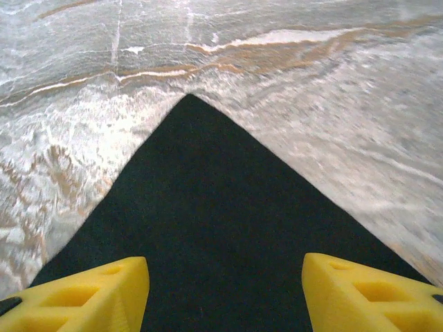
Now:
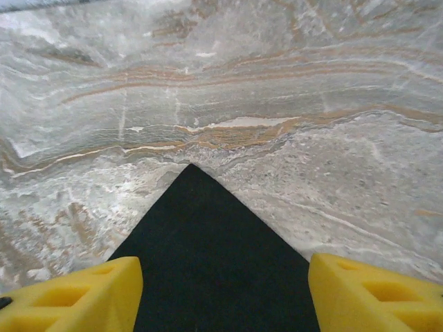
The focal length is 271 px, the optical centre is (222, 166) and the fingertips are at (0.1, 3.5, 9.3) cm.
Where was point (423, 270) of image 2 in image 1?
out of view
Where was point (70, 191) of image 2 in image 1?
[49, 131]
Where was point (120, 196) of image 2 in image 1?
[112, 138]
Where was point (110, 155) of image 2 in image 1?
[100, 84]
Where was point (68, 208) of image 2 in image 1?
[47, 153]
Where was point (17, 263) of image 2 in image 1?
out of view
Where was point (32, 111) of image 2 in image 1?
[2, 30]
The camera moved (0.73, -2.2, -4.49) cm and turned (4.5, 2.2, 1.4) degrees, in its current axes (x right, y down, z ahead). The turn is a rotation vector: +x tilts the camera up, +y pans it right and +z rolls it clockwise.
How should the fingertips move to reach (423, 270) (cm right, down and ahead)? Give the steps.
Same point in image 1: out of view, so can't triangulate
Depth ~ 14.4 cm
Right of the camera = (x - centre x) * depth / focal length = (423 - 222) * 14.4 / 271 = 10.7 cm
Down from the camera = (y - centre y) * depth / focal length = (270 - 166) * 14.4 / 271 = 5.5 cm
From the fingertips = (right, down, depth) - fingertips = (10.7, 5.5, 14.4) - (0.1, 3.5, 9.3) = (10.6, 2.0, 5.1) cm
Between the fingers? no
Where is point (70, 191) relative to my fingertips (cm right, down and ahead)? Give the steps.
Same point in image 1: (49, 131)
Lens distortion: small
With the camera's turn undone = (49, 131) rotated by (-4.5, -2.2, -1.4) degrees = (35, 156)
Shift in x = 35 - 70 = -35 px
Pixels from centre = 35 - 222 = -187 px
Depth = (focal length * move right - pixels from centre * move ahead) / shift = (271 * 0.73 - (-187) * (-4.49)) / (-35) = (197.83 - 839.63) / (-35) = -641.8 / (-35) = 18.3 cm
Right of the camera = (x - centre x) * depth / focal length = (70 - 222) * 18.3 / 271 = -10.3 cm
Down from the camera = (y - centre y) * depth / focal length = (191 - 166) * 18.3 / 271 = 1.7 cm
From the fingertips = (right, down, depth) - fingertips = (-10.3, 1.7, 18.3) - (0.1, 3.5, 9.3) = (-10.4, -1.8, 9.0) cm
Between the fingers? no
